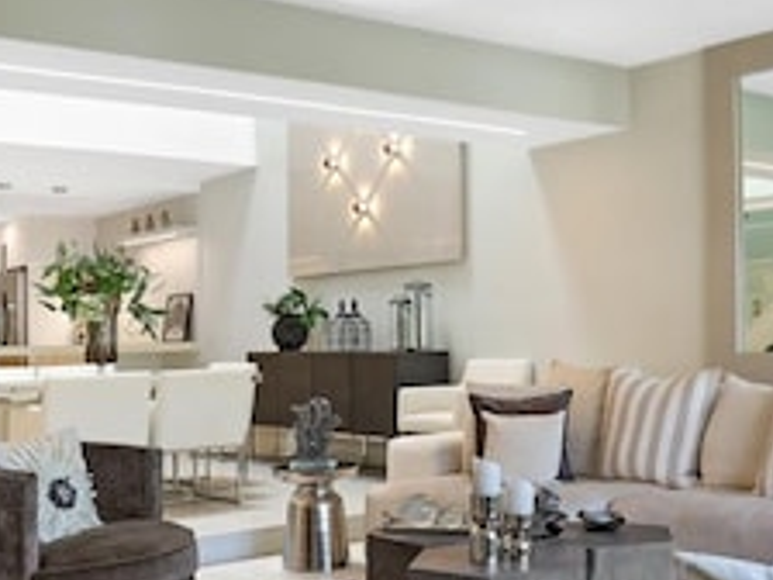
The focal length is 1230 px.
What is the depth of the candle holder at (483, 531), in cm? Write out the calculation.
Edge pixels: (485, 495), (485, 568)
True size ≈ 21.4 cm
Apparent size = 568 - 495 = 73 px
Depth = focal length × true size / apparent size = 1230 × 21.4 / 73 = 360.6 cm
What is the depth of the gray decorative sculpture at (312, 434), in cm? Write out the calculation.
Edge pixels: (318, 395), (314, 473)
True size ≈ 38.7 cm
Apparent size = √((318 - 314)² + (473 - 395)²) = 78 px
Depth = focal length × true size / apparent size = 1230 × 38.7 / 78 = 610.3 cm
